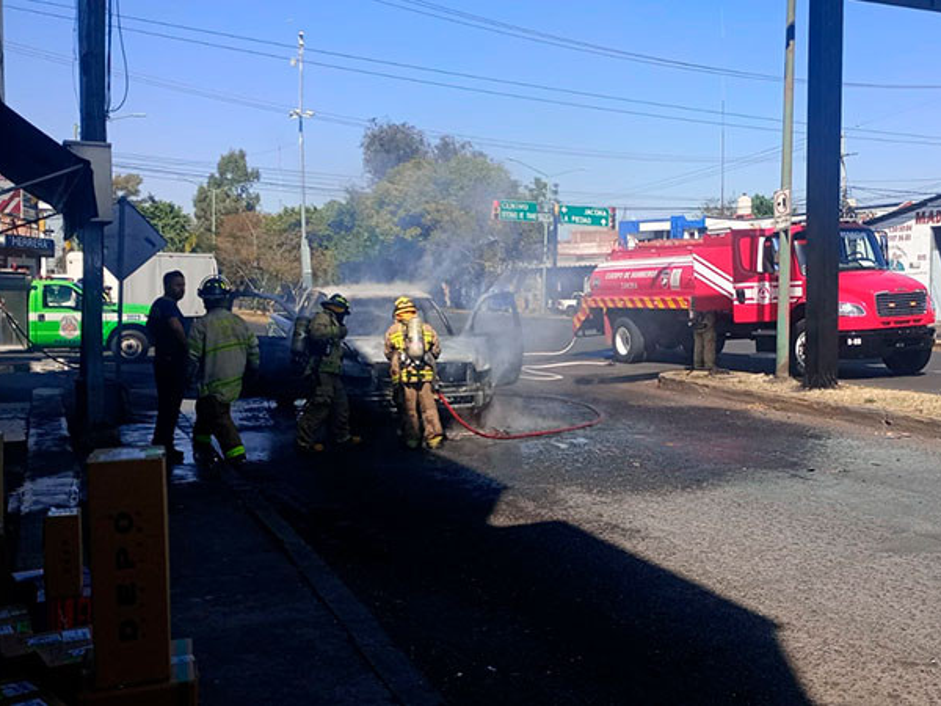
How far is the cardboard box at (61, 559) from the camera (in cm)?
342.8
